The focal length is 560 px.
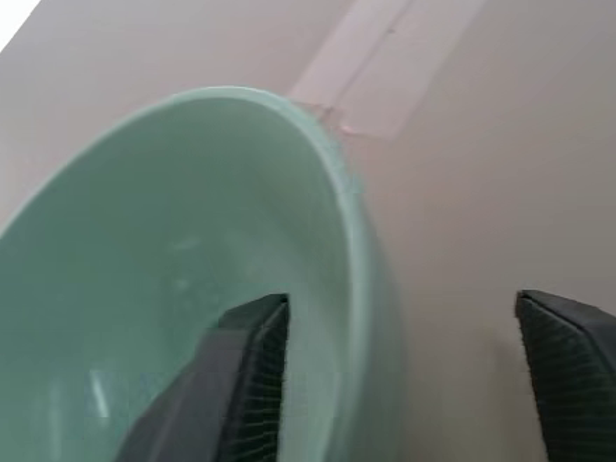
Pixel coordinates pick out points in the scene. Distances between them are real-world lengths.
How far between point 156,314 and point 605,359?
0.128 m

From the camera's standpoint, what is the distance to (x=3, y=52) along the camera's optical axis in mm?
609

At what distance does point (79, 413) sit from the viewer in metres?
0.162

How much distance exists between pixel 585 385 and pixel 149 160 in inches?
4.47

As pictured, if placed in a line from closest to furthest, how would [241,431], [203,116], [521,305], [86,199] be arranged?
[241,431]
[521,305]
[203,116]
[86,199]

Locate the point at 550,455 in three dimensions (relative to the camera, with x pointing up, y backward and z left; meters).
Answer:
(-0.036, -0.083, -0.039)

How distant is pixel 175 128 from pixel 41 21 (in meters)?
0.511

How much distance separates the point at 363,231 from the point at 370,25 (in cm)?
16.2

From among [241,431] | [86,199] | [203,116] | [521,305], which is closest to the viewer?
[241,431]

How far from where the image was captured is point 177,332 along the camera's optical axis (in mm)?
165

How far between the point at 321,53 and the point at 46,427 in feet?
0.561

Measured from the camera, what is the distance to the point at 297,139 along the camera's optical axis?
101 mm

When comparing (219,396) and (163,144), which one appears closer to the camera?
(219,396)

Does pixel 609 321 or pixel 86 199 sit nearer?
pixel 609 321

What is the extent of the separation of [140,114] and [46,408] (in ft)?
0.289

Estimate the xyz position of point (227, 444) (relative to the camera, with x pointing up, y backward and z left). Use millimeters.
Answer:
(-24, -62, 9)

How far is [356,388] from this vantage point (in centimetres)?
8.0

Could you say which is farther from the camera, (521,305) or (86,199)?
(86,199)

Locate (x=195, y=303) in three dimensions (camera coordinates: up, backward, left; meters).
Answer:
(-0.021, -0.163, 0.032)

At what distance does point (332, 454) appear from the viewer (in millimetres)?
76

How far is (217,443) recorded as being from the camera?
0.204 ft

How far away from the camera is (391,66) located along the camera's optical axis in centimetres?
20.6

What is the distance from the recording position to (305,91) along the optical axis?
230mm
